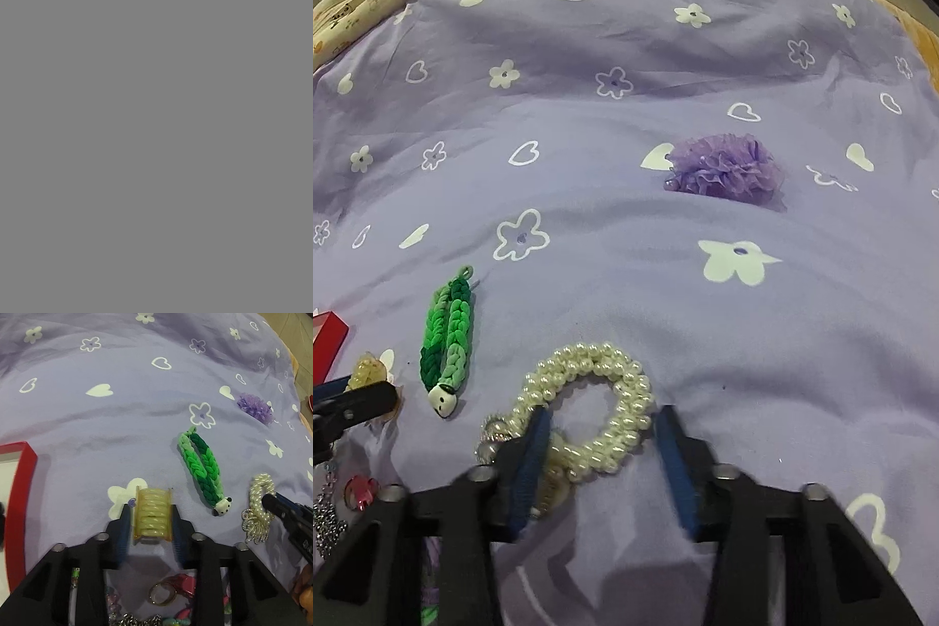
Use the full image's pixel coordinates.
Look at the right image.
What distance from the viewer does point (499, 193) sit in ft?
0.837

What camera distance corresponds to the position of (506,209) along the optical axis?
231mm

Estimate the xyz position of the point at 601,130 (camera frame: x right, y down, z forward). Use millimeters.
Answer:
(-22, -186, 281)

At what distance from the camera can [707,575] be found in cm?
7.5

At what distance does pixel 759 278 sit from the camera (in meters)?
0.139

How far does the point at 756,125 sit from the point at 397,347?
383 mm

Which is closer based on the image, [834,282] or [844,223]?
[834,282]

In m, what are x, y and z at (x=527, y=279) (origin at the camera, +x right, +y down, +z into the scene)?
(-0.060, -0.021, 0.183)

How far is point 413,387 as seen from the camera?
0.153 metres

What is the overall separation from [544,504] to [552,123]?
353 mm

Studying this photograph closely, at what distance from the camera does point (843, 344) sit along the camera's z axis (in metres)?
0.109

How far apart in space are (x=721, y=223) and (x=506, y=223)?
5.95 inches

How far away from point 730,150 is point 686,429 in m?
0.171

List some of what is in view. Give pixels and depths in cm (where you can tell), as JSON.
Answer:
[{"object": "rhinestone charm", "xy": [493, 440]}, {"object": "purple fabric flower", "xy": [724, 170], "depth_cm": 17.7}, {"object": "pearl hair tie", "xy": [594, 391]}]

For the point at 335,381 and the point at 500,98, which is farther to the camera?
the point at 500,98

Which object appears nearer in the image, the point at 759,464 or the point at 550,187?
the point at 759,464

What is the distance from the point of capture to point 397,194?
31.1cm

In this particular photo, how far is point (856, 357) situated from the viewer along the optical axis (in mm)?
105
